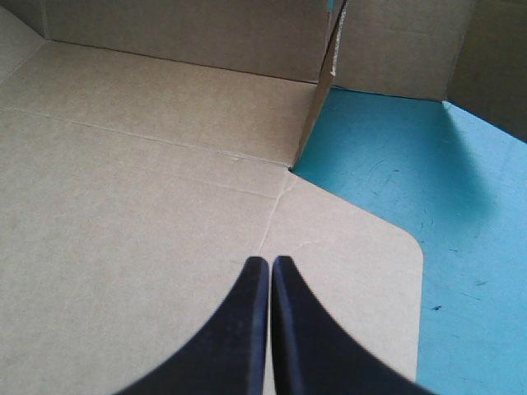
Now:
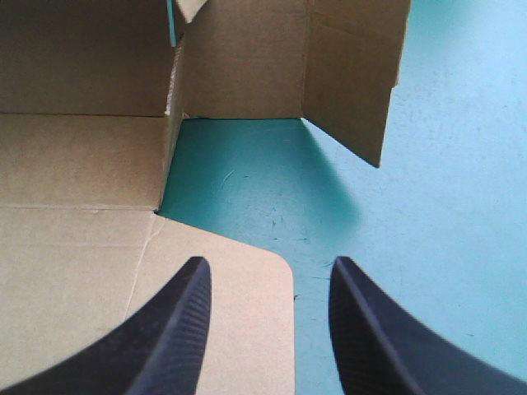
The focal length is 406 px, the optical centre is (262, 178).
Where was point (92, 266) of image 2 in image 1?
[230, 206]
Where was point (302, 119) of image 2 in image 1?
[444, 103]
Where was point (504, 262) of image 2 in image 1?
out of view
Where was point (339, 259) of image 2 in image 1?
on the gripper
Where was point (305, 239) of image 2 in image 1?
[436, 223]
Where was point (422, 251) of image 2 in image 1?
out of view
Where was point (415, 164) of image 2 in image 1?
out of view
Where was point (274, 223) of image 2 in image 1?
[405, 201]
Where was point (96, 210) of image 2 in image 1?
[236, 157]
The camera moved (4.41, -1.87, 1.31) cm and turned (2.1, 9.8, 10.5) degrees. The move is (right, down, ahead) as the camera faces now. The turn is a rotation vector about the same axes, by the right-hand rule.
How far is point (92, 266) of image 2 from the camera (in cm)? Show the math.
Match in image 1: (230, 206)
Lens distortion: small
Without the rotation = (230, 206) rotated by (-2.1, -9.8, -10.5) degrees = (166, 234)
Shift in x = 166 - 92 = 74 px
Pixels from centre = 166 - 262 = -96 px
Depth = (focal length · move right - pixels from centre · move ahead) / shift = (406 · 4.41 - (-96) · 1.31) / 74 = (1790.46 - (-125.76)) / 74 = 1916.22 / 74 = 25.9 cm
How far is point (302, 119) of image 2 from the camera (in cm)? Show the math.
Match in image 1: (444, 103)
Lens distortion: small
Without the rotation = (444, 103) rotated by (-2.1, -9.8, -10.5) degrees = (351, 98)
Shift in x = 351 - 302 = 49 px
Pixels from centre = 351 - 262 = 89 px
Depth = (focal length · move right - pixels from centre · move ahead) / shift = (406 · 4.41 - 89 · 1.31) / 49 = (1790.46 - 116.59) / 49 = 1673.87 / 49 = 34.2 cm
